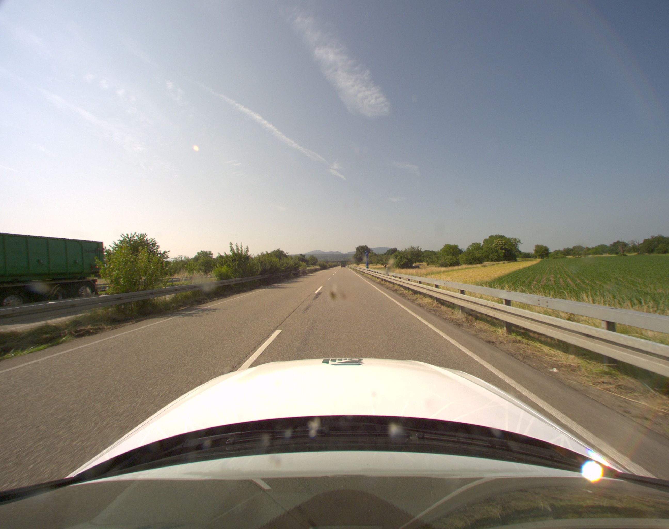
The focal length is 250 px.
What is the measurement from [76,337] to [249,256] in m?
12.3

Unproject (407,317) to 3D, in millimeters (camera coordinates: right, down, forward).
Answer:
(1896, 1511, 6993)

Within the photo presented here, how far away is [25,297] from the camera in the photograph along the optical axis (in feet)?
34.6

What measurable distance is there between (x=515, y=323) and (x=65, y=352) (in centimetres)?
824

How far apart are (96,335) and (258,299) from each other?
5.88 metres

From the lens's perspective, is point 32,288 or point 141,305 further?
point 32,288

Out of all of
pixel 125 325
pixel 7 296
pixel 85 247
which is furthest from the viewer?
pixel 85 247

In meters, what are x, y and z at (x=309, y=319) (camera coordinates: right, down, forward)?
(-0.84, 1.56, 6.96)

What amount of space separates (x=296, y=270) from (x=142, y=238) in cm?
4090

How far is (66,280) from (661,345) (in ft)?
65.9

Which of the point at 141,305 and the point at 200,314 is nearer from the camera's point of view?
the point at 200,314

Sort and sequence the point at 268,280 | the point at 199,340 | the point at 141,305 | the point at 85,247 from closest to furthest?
the point at 199,340
the point at 141,305
the point at 85,247
the point at 268,280

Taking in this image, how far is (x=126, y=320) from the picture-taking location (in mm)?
7925

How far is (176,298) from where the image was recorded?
1089 cm

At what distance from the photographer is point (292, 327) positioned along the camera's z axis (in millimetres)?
6107

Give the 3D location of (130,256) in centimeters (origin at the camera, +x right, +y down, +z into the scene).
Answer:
(-707, -23, 850)

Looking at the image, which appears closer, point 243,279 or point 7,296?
point 7,296

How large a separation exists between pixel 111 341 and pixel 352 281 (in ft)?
58.2

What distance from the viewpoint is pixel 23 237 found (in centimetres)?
1070

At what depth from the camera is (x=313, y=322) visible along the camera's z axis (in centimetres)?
660

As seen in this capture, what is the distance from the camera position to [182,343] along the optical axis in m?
5.05

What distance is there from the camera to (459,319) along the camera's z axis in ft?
23.2

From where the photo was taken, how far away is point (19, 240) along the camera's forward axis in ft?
34.8
